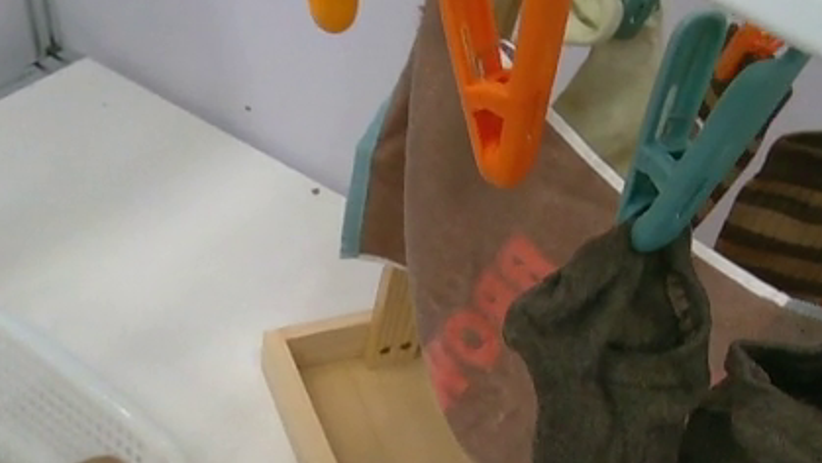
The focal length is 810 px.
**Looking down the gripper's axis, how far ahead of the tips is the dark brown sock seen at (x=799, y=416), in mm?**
In the pointing direction, the distance still to close between the jaws and the dark brown sock seen at (x=799, y=416) is 28 millimeters.

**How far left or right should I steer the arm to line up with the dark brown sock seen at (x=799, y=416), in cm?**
The off-center distance of the dark brown sock seen at (x=799, y=416) from the gripper centerline is 12 centimeters right.

